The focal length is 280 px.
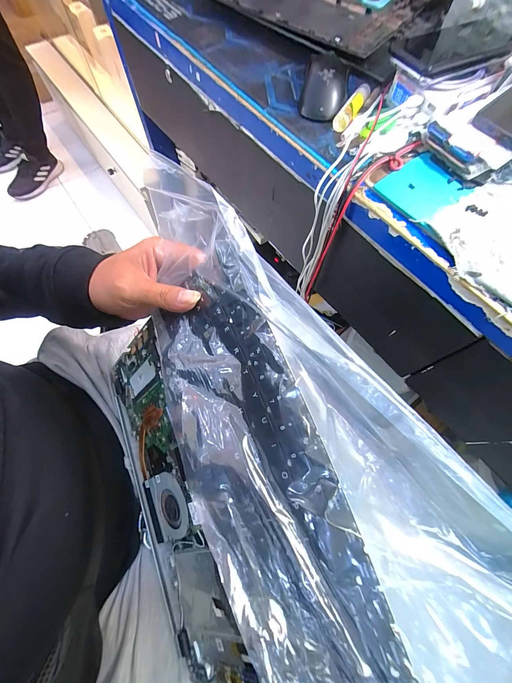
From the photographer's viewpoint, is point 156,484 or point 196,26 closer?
point 156,484

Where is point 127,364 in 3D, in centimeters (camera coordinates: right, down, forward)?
(-17.5, 3.1, 38.0)

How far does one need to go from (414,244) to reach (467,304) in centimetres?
9.0

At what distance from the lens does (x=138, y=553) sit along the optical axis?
1.111 ft

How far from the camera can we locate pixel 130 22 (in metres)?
0.568

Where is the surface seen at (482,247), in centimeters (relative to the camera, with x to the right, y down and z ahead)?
(24.9, -10.3, 30.6)

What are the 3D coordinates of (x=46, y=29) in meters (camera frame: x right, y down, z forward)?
(-1.083, -1.612, 1.442)

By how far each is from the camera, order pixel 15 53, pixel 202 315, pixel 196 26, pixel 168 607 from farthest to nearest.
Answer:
pixel 15 53, pixel 196 26, pixel 168 607, pixel 202 315

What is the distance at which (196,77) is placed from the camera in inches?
19.68

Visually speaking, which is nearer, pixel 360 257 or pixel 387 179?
pixel 387 179

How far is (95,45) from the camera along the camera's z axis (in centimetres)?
127.4

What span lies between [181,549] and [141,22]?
2.886ft

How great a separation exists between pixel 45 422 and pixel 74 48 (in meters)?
2.021

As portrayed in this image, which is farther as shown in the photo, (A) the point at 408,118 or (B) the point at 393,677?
(A) the point at 408,118

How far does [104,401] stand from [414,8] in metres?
0.822

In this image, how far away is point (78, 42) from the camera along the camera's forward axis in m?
1.353

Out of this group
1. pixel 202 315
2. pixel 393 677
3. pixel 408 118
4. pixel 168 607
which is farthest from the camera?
pixel 408 118

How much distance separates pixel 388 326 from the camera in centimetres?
44.0

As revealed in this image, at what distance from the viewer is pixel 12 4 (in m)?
1.470

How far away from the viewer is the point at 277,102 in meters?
0.430

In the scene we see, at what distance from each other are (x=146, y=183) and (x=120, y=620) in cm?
44.1

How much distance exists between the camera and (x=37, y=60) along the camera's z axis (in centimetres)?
145.5

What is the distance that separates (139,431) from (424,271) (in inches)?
15.96
